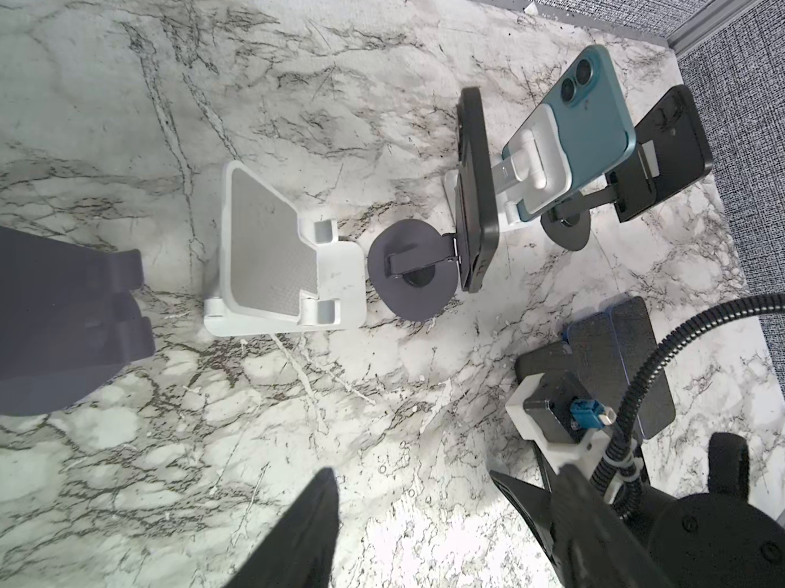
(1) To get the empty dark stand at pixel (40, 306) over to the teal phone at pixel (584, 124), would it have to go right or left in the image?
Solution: right
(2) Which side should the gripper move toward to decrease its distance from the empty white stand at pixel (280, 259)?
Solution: left
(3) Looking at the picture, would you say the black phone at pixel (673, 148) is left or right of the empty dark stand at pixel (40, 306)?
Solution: right
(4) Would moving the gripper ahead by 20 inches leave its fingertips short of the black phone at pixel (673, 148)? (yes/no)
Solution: no
